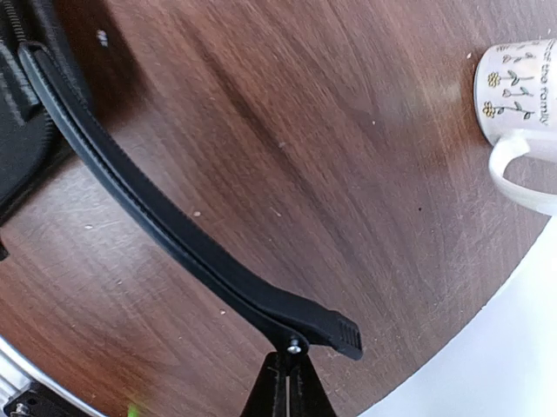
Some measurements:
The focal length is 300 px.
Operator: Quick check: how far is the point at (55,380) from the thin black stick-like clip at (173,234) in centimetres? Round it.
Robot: 20 centimetres
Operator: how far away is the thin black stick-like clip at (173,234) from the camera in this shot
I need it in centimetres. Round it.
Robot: The thin black stick-like clip at (173,234) sits about 6 centimetres away.
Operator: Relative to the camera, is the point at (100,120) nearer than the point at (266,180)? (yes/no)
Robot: yes
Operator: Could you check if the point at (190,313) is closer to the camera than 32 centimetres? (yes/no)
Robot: yes
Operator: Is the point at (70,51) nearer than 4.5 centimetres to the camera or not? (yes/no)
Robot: no
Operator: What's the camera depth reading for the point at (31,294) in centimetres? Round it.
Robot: Estimated at 12 centimetres.
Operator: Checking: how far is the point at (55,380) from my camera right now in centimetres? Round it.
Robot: Around 14 centimetres.
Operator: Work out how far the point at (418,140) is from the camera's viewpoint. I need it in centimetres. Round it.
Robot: That's 17 centimetres.
